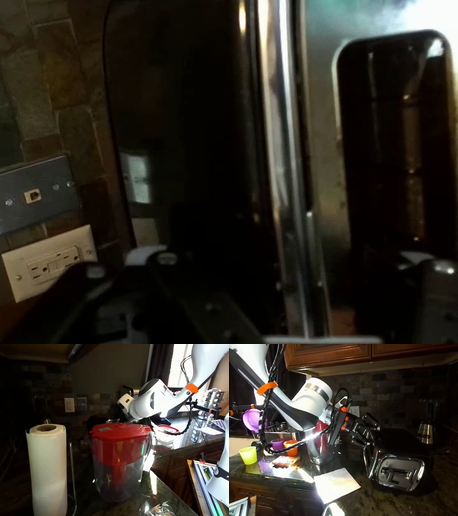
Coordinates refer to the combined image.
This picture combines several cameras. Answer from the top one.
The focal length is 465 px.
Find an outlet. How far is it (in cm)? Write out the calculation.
Location: (49, 263)
Opposite edges: (8, 278), (95, 249)
Size in pixels = sqrt((95 - 8)**2 + (278 - 249)**2) = 92 px
Physical size ~ 12.0 cm
Depth = focal length * physical size / size in pixels = 465 * 12.0 / 92 = 60.7 cm
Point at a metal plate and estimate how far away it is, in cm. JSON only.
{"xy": [28, 195], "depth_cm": 59.0}
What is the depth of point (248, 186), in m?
0.138
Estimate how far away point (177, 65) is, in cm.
15.3
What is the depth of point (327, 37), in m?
0.126
